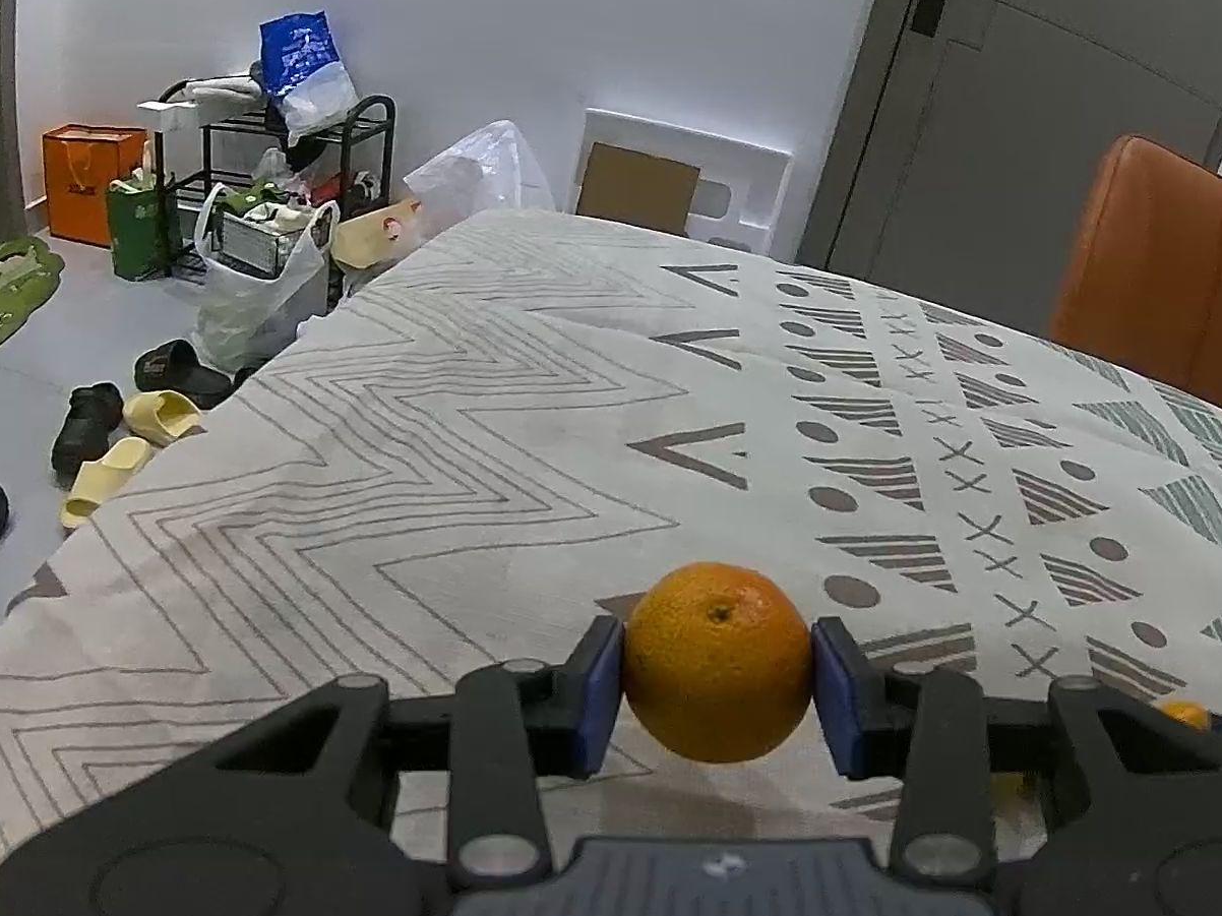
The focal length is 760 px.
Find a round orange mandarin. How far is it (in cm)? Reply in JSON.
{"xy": [718, 664], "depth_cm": 12.6}
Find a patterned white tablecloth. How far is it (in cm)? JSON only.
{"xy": [487, 428], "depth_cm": 25.9}
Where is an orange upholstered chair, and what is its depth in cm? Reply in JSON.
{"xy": [1209, 296], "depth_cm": 69.4}
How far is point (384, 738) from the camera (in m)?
0.086
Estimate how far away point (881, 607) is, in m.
0.226
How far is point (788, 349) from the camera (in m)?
0.363
